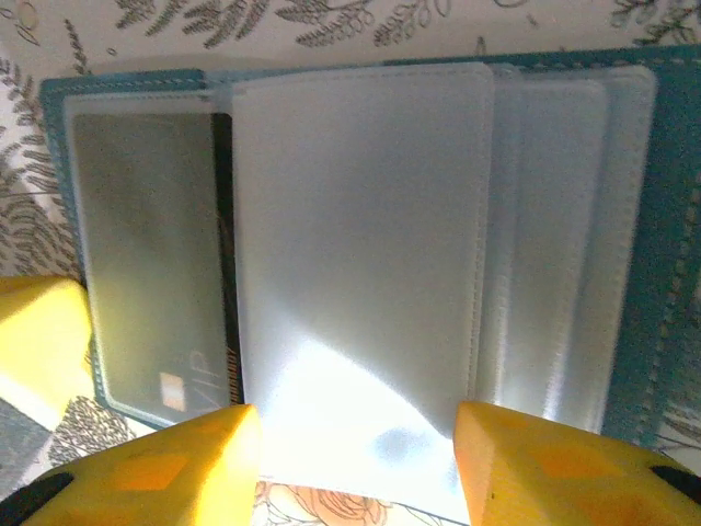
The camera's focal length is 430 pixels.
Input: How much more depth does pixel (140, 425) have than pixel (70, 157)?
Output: 2.5 cm.
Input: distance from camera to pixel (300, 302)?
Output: 9.7 cm.
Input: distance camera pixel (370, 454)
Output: 10.1 cm.
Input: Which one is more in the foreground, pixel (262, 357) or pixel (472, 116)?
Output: Pixel (472, 116).
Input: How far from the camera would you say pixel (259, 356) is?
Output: 10.4 cm.
